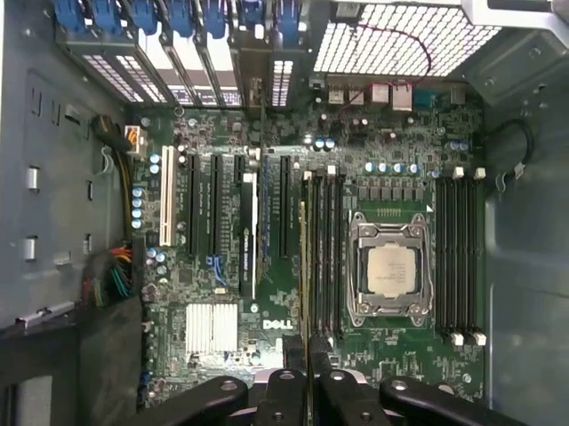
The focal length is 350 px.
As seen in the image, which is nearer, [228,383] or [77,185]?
[228,383]

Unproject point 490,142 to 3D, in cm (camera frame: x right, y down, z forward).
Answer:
(18.8, -6.8, 31.7)

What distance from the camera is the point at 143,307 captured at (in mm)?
306

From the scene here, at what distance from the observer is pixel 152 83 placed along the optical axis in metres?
0.263

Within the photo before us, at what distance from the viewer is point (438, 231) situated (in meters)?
0.322

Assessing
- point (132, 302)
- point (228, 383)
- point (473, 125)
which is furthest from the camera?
point (473, 125)

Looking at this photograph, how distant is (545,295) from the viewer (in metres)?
0.256

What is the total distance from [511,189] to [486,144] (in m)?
0.052

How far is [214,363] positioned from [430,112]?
0.993 feet

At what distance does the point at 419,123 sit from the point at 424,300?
16.3cm

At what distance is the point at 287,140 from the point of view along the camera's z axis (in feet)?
1.049

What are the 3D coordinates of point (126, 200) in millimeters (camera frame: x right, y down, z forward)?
(-137, -15, 304)

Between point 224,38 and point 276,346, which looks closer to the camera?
point 224,38

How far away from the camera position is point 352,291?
0.315 meters

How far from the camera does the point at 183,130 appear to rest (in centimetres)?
31.5

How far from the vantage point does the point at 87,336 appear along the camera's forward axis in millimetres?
204

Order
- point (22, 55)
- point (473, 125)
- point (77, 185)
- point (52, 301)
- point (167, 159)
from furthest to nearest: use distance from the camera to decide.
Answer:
point (473, 125), point (167, 159), point (77, 185), point (52, 301), point (22, 55)

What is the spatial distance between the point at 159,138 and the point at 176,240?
9.3cm

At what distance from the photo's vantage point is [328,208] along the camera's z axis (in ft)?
1.038

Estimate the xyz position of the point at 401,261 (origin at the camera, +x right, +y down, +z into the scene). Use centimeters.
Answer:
(10.5, 3.9, 31.3)

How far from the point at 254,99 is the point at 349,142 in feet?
0.343

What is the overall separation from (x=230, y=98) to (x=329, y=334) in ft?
0.723

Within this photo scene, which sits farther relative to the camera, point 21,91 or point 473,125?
point 473,125
